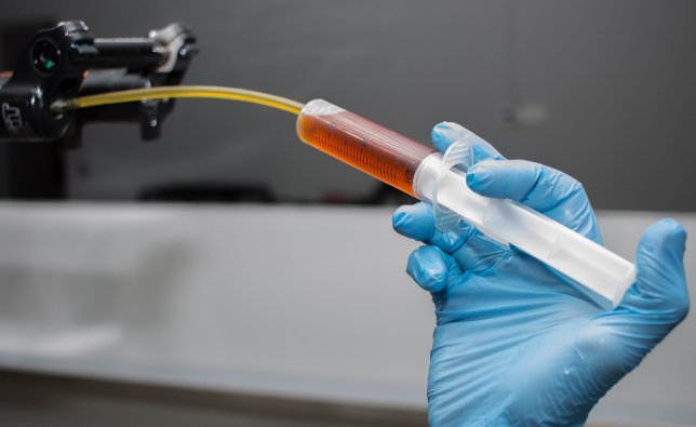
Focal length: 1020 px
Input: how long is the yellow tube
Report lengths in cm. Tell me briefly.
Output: 11.8 cm or so.
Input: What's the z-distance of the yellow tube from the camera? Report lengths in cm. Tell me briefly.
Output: Roughly 50.2 cm from the viewpoint.
